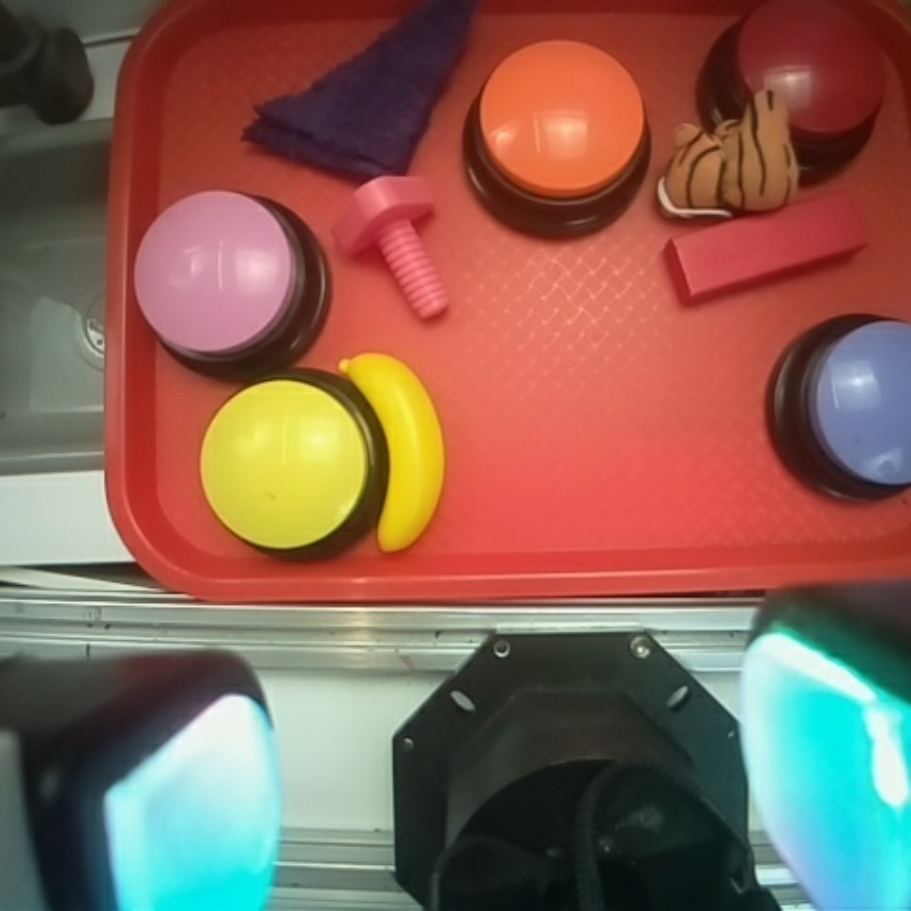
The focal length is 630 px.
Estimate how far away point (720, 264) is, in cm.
27.8
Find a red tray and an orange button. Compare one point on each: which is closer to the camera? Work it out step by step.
Red tray: pixel (585, 494), depth ≈ 28.9 cm
Orange button: pixel (557, 124), depth ≈ 26.0 cm
Depths: 26.0 < 28.9
Closer to the camera: orange button
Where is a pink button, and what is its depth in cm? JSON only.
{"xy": [226, 276], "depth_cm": 26.0}
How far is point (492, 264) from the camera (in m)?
0.292
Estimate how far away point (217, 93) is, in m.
0.293
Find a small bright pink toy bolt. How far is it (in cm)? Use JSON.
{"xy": [399, 236], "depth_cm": 27.1}
